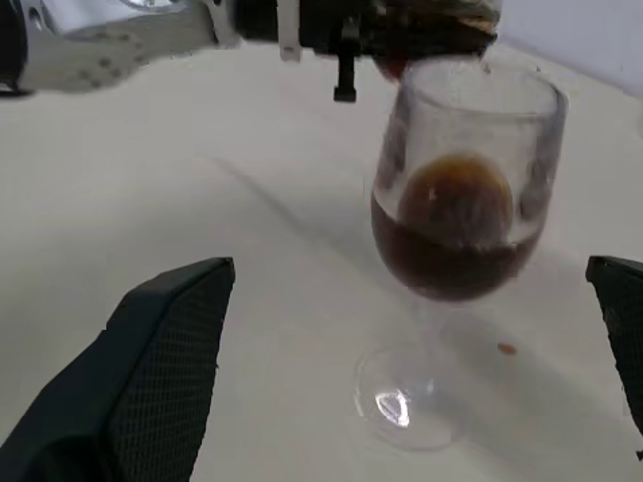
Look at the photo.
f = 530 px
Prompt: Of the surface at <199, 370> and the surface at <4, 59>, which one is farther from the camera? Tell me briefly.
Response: It's the surface at <4, 59>.

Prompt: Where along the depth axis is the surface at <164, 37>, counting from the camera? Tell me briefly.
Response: That's 292 mm.

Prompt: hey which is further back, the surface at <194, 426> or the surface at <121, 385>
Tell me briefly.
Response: I'd go with the surface at <194, 426>.

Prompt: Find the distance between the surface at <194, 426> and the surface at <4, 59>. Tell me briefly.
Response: Best guess: 258 mm.

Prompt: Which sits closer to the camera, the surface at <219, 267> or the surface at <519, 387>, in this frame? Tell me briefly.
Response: The surface at <219, 267> is closer to the camera.

